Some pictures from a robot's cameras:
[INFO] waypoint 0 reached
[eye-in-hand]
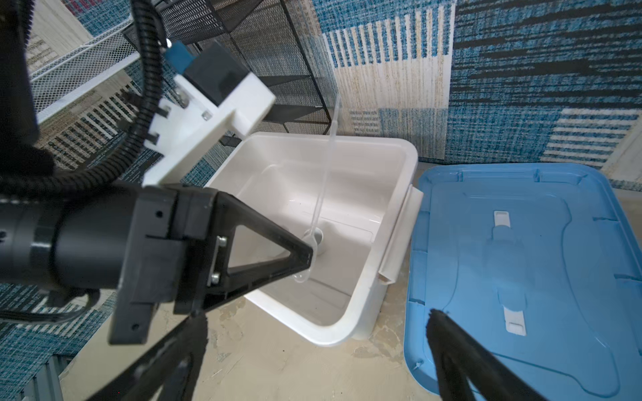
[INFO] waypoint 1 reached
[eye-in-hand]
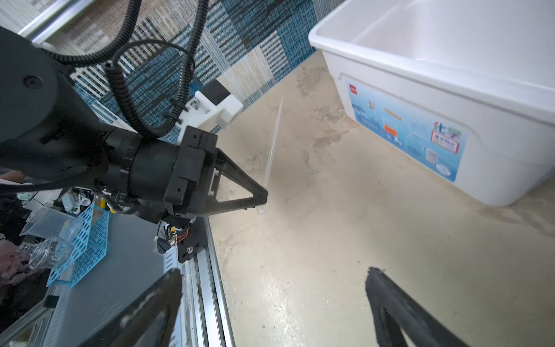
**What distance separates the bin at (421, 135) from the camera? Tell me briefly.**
Roughly 0.242 meters.

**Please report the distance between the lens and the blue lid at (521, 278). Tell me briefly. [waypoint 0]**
It's about 0.298 meters away.

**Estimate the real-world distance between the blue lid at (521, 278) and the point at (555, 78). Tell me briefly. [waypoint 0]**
Approximately 0.248 meters.

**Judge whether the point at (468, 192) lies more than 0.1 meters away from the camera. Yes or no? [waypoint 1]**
yes

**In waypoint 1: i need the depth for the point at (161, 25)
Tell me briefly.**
The camera is 0.508 meters from the point at (161, 25).

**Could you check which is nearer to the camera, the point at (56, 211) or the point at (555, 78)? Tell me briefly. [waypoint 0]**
Closer: the point at (56, 211)

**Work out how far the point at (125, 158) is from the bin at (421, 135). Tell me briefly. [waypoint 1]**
My estimate is 0.317 meters.

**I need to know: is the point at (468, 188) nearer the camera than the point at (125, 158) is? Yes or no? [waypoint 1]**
no

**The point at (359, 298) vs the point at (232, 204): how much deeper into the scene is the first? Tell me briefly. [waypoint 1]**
It's 0.039 meters deeper.

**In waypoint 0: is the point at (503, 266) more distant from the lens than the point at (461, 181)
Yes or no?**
no

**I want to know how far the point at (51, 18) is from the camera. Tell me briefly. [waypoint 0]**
Looks like 0.442 meters.

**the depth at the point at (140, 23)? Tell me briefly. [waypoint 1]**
It's 0.489 meters away.

